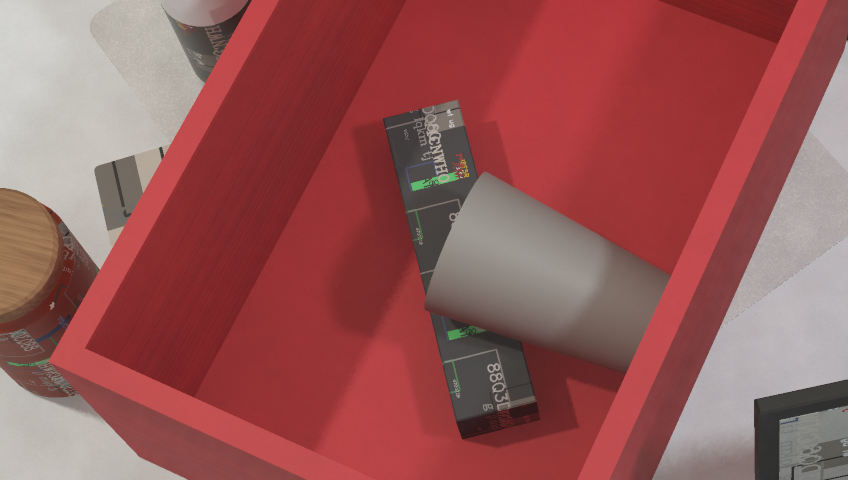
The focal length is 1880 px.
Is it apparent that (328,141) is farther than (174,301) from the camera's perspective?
Yes

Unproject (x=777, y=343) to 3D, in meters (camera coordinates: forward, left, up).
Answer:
(1.016, -0.191, -0.056)

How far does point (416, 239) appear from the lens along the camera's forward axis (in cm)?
101.9

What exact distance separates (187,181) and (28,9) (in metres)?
0.29

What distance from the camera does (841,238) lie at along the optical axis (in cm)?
103.4

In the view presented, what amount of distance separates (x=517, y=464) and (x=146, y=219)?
24.8cm

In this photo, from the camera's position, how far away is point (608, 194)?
105.5 centimetres

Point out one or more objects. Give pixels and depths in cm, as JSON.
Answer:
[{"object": "cup", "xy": [543, 279], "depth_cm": 93.4}]

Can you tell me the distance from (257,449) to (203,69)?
0.30m

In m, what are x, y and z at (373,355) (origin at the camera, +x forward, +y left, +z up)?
(1.035, 0.028, -0.064)

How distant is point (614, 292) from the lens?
3.063ft

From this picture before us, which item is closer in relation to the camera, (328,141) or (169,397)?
(169,397)

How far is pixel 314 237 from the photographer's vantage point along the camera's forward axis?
1065 mm

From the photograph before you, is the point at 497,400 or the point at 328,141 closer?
the point at 497,400

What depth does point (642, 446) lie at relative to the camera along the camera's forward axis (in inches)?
35.25

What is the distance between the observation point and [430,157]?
3.401 ft

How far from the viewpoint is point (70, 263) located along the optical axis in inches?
37.49

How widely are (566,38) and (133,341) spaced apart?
32.8cm
